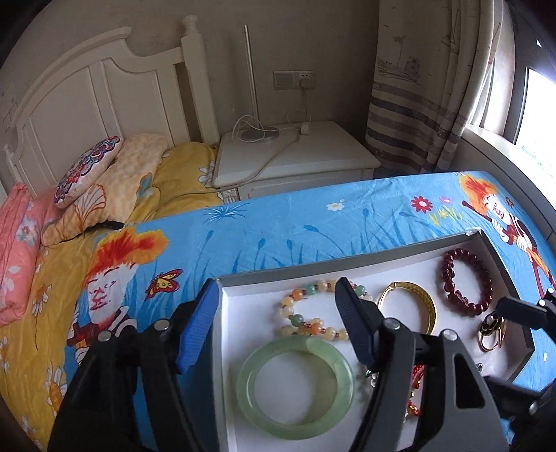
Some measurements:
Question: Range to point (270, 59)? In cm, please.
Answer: About 65.6 centimeters

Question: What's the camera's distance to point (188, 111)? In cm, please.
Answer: About 73.4 centimeters

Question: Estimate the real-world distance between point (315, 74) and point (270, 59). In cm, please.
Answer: About 20.1 centimeters

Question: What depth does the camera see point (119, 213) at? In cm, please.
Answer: About 50.0 centimeters

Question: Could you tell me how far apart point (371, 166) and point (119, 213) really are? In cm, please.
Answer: About 79.0 centimeters

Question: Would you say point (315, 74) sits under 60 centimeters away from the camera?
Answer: No

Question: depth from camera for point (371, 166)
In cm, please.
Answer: About 62.4 centimeters

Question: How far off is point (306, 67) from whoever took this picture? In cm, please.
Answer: About 70.0 centimeters

